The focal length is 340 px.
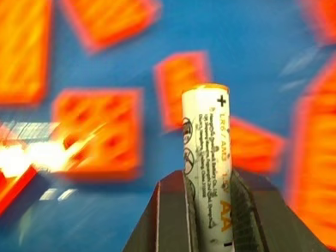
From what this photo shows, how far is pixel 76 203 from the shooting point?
0.13 m

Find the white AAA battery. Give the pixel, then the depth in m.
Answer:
(207,166), 0.093 m

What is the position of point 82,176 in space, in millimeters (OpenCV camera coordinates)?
(-35, 21, 135)

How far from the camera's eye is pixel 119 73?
0.523ft

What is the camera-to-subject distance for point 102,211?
134 mm

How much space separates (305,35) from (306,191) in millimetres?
85

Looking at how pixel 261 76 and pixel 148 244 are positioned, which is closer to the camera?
pixel 148 244

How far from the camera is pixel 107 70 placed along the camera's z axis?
16.0 cm

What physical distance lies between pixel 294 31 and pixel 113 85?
98 millimetres

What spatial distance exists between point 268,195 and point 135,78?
0.323 feet

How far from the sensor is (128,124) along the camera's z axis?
13.8 centimetres

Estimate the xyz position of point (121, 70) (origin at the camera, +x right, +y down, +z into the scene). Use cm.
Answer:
(-2.2, -2.6, 16.0)

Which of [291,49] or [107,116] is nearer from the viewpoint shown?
[107,116]

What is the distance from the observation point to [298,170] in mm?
144

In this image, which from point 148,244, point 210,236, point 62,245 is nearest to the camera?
point 148,244

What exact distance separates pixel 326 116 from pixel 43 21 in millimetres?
137

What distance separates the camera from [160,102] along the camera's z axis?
0.15 m

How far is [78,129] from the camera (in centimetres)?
13.5
